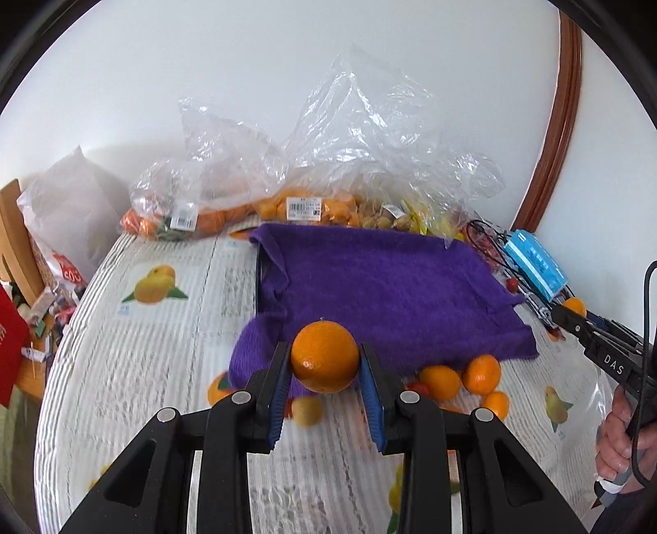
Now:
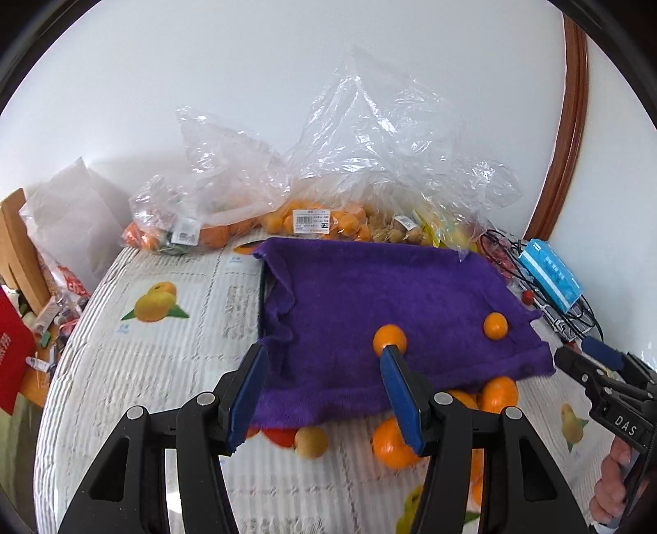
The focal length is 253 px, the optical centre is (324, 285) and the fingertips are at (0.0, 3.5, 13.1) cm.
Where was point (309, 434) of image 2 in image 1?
[304, 404]
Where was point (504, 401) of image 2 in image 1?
[487, 377]
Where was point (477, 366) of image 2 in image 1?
[462, 344]
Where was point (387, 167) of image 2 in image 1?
[377, 158]
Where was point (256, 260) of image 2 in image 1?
[251, 244]
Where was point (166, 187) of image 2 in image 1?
[168, 174]
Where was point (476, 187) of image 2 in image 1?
[461, 177]
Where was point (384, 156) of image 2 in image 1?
[374, 147]
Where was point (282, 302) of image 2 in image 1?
[277, 283]
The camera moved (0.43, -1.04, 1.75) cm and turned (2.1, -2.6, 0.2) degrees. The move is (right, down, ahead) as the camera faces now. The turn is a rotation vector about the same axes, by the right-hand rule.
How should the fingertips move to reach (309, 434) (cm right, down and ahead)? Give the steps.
Same point in image 1: (304, 404)
Lens distortion: too large to triangulate
Depth by eye ≈ 15.6 cm
Right of the camera ≈ -1.1 cm
Down from the camera ≈ 10.5 cm
Offset = (right, down, depth) - fingertips = (-1.1, 10.5, 15.6) - (0.0, 3.5, 13.1) = (-1.1, 7.0, 2.5) cm
Between the fingers? no
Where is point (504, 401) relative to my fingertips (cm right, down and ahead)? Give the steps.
Same point in image 1: (487, 377)
Lens distortion: too large to triangulate
Depth by eye ≈ 17.0 cm
Right of the camera ≈ 16.5 cm
Down from the camera ≈ 10.6 cm
Offset = (right, down, depth) - fingertips = (16.5, 10.6, 17.0) - (0.0, 3.5, 13.1) = (16.5, 7.1, 3.9) cm
Between the fingers? no
